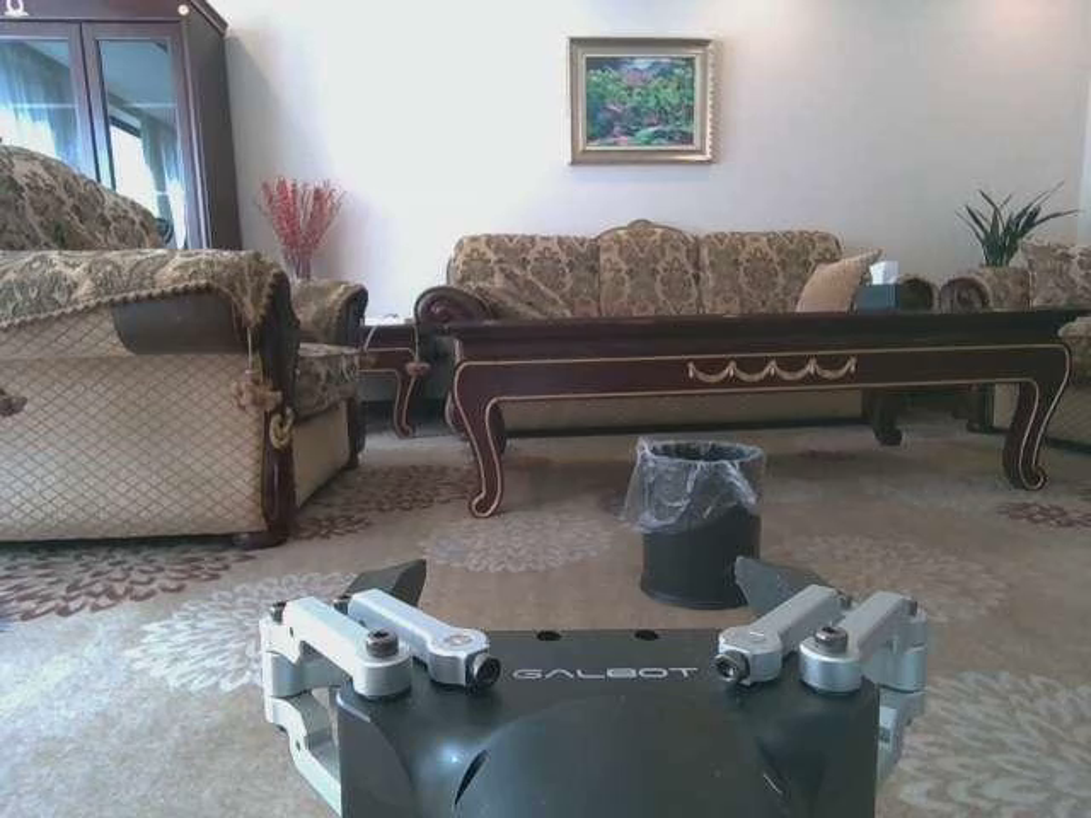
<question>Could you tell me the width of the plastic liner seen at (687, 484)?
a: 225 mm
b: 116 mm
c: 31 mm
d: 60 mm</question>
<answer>a</answer>
